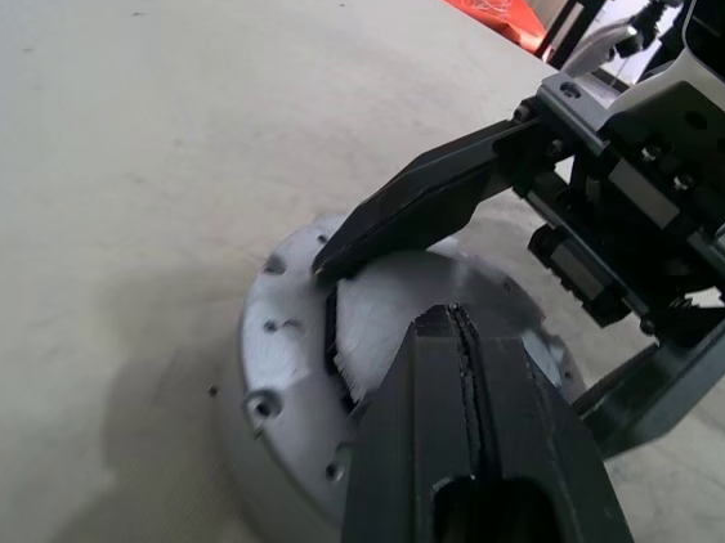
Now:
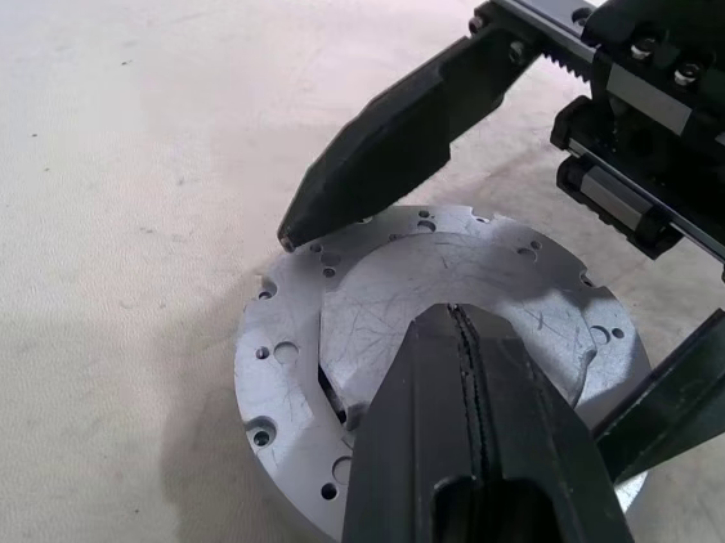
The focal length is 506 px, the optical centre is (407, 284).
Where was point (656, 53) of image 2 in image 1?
[661, 160]
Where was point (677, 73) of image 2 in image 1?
[676, 180]
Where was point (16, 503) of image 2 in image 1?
out of view
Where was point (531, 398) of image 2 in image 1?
on the gripper
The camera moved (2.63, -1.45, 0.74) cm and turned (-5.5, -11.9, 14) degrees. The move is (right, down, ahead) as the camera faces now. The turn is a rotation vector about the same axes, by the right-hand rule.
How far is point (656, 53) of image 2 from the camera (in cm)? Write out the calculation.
In image 1: (661, 160)
Lens distortion: too large to triangulate
Depth: about 9.8 cm
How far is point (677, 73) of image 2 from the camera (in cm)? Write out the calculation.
In image 1: (676, 180)
Lens distortion: small
Without the rotation = (676, 180) rotated by (5.5, 11.9, -14) degrees = (793, 21)
Disparity in x = 793 - 677 = 116 px
Pixels from centre = 793 - 407 = 386 px
Depth = (focal length * move right - pixels from centre * move ahead) / disparity = (506 * 2.63 - 386 * 0.74) / 116 = (1330.78 - 285.64) / 116 = 1045.14 / 116 = 9.0 cm
